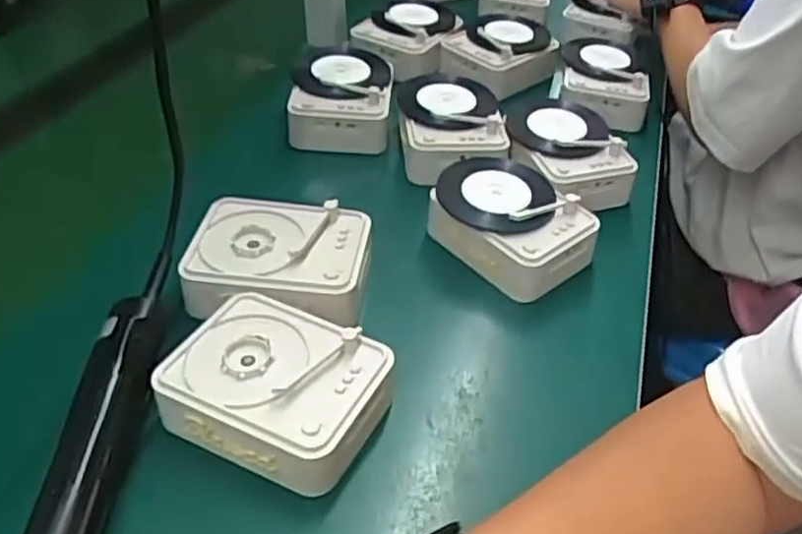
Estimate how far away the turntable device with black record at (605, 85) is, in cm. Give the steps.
Opposite edges: (611, 40), (611, 129)
Real size ≈ 10.3 cm
Apparent size = 129 - 40 = 89 px
Focal length ≈ 720 px
Distance from the camera = focal length × real size / apparent size = 720 × 10.3 / 89 = 83.3 cm
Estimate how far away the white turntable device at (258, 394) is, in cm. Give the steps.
Opposite edges: (180, 344), (371, 436)
Real size ≈ 13.8 cm
Apparent size = √((371 - 180)² + (436 - 344)²) = 212 px
Distance from the camera = focal length × real size / apparent size = 720 × 13.8 / 212 = 46.9 cm
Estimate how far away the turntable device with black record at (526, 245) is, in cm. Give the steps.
Opposite edges: (445, 168), (579, 272)
Real size ≈ 14.8 cm
Apparent size = √((579 - 445)² + (272 - 168)²) = 170 px
Distance from the camera = focal length × real size / apparent size = 720 × 14.8 / 170 = 62.7 cm
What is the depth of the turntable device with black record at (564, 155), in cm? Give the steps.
Opposite edges: (510, 114), (628, 203)
Real size ≈ 14.6 cm
Apparent size = √((628 - 510)² + (203 - 114)²) = 148 px
Distance from the camera = focal length × real size / apparent size = 720 × 14.6 / 148 = 71.0 cm
